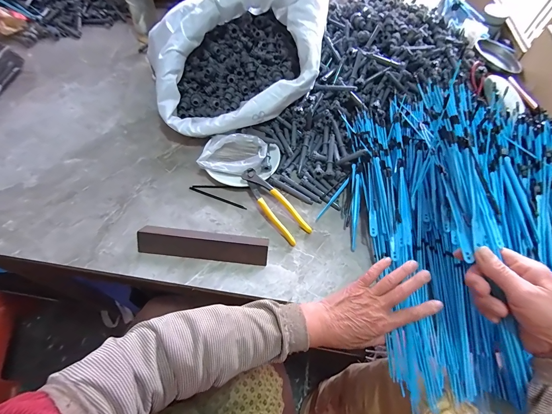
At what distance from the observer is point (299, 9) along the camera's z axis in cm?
56.4

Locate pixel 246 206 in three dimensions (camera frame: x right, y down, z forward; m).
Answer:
(-0.056, 0.000, 0.519)

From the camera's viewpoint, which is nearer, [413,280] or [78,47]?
[413,280]

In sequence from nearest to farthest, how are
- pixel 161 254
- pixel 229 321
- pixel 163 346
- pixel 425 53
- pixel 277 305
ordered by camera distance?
pixel 163 346
pixel 229 321
pixel 277 305
pixel 161 254
pixel 425 53

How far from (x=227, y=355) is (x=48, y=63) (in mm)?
912

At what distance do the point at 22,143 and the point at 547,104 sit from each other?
45.76 inches

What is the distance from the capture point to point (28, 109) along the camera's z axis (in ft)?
2.116

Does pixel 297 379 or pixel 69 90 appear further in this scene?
pixel 297 379

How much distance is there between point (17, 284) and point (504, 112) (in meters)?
1.709

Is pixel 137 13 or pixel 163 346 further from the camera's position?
pixel 137 13

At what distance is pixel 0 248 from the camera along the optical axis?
450 mm

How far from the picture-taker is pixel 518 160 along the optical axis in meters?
0.471

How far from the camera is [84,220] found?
483 millimetres

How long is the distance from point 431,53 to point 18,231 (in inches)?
36.43

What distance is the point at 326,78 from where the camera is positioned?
2.011 ft

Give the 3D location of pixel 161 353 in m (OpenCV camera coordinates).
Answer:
(-0.121, 0.155, 0.287)

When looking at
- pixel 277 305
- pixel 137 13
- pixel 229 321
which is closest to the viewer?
pixel 229 321

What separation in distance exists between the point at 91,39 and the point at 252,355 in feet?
3.311

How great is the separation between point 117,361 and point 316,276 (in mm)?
294

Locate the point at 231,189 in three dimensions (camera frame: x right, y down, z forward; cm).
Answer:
(-8.9, -3.4, 53.9)

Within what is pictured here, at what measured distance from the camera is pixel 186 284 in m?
0.437

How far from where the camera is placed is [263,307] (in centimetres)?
37.9

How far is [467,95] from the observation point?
637 millimetres
